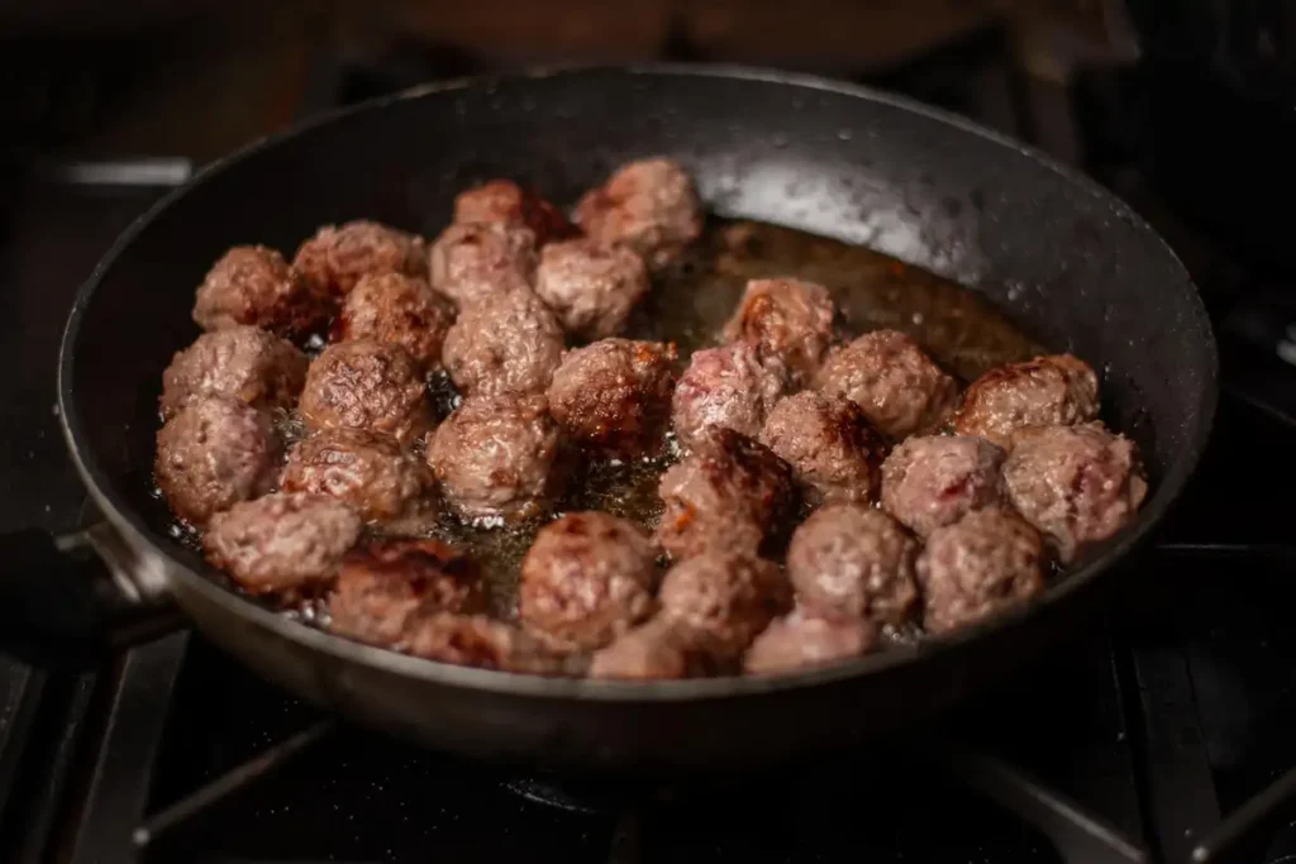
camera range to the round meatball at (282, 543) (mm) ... 492
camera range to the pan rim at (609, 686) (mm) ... 418
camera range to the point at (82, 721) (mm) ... 504
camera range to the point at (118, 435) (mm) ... 548
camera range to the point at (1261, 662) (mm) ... 544
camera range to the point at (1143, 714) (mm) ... 502
